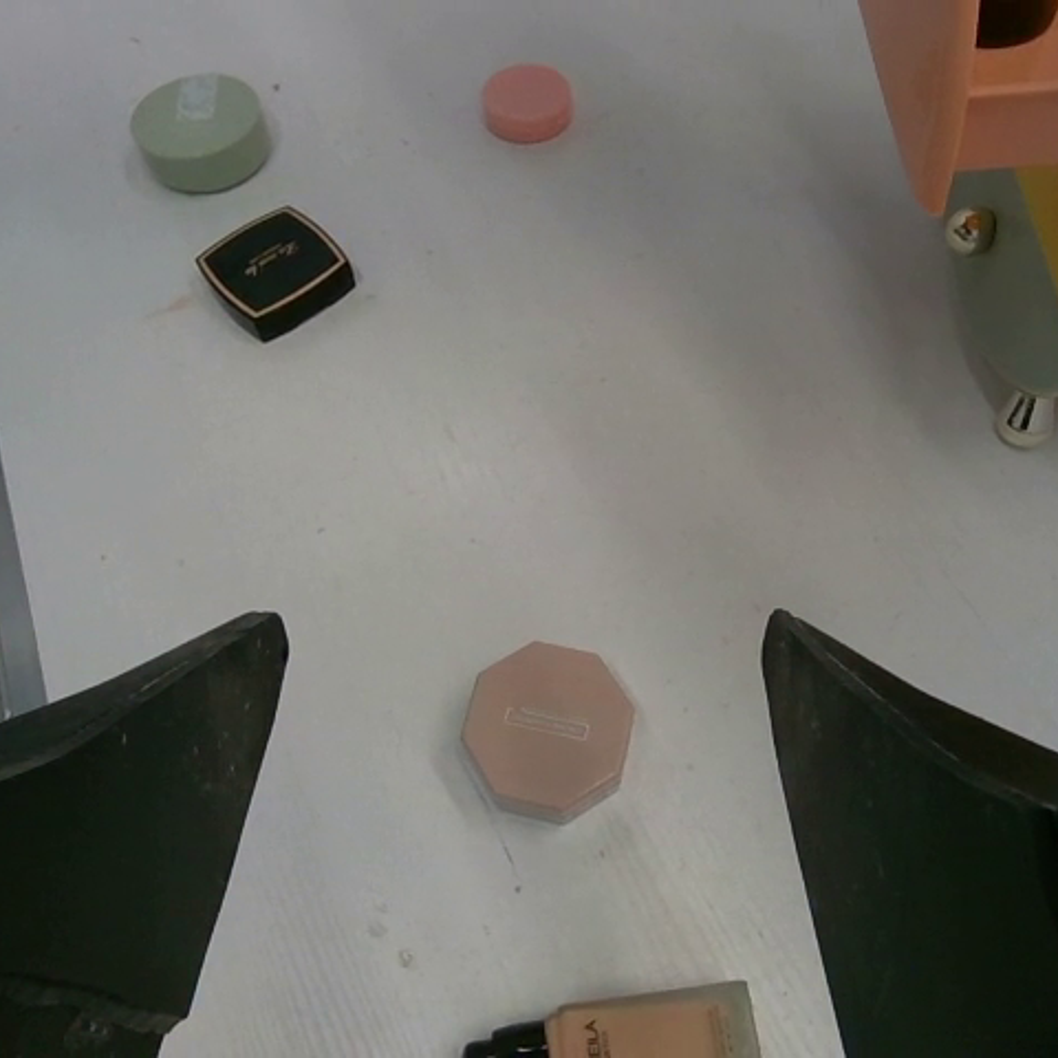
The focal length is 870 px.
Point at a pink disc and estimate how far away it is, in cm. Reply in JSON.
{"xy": [525, 98], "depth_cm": 52.7}
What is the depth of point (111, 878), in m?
0.095
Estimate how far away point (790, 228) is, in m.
0.491
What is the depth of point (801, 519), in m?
0.404
